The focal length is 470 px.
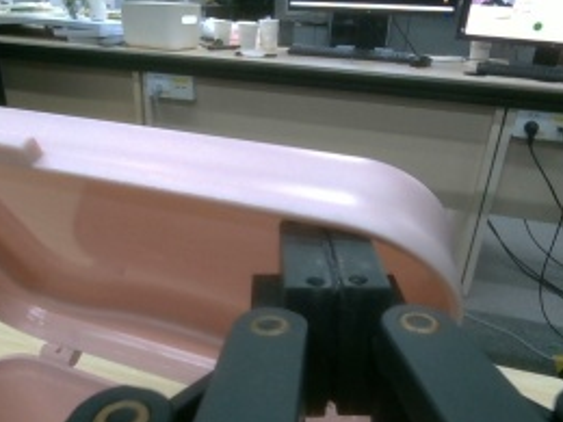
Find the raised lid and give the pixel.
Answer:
(141,206)

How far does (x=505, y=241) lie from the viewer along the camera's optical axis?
197.5 centimetres

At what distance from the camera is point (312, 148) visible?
1591 millimetres

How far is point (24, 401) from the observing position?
25.7 cm

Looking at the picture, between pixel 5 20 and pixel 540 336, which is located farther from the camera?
pixel 5 20

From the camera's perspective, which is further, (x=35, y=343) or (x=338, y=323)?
(x=35, y=343)

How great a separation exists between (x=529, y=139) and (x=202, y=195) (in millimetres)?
1492

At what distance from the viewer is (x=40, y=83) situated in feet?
5.717

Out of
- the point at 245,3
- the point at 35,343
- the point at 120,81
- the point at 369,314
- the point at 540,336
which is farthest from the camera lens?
the point at 245,3

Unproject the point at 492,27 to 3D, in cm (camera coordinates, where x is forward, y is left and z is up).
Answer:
(148.5, -66.2, 57.7)

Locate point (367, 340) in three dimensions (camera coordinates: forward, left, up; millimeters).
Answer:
(78, -14, -22)

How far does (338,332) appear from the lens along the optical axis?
0.077 metres

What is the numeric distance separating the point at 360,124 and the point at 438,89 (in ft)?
1.541

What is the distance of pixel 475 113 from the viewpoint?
1418 millimetres

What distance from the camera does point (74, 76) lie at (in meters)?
1.690

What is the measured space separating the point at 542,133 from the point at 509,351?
643mm

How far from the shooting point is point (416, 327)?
0.070 metres

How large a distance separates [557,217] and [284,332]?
160.2 centimetres
